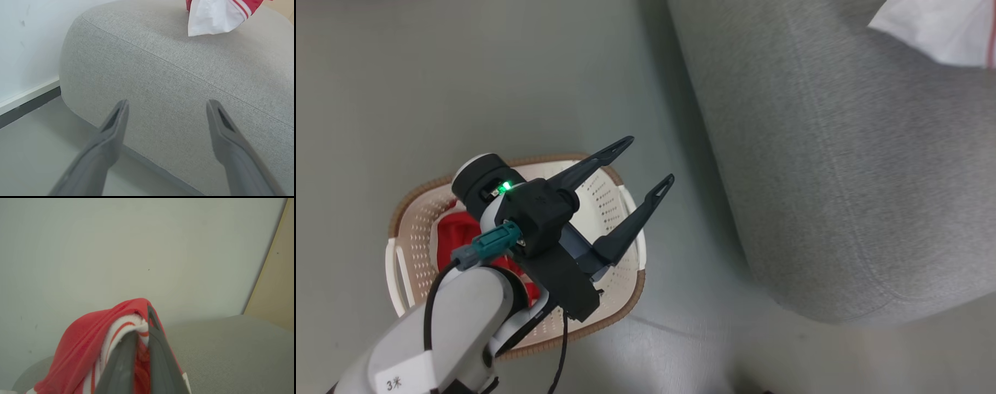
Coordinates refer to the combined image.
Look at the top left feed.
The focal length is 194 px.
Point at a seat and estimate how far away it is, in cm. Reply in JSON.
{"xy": [189, 78], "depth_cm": 32.2}
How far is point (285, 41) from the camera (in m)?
0.531
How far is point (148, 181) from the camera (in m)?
0.496
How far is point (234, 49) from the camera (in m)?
0.376
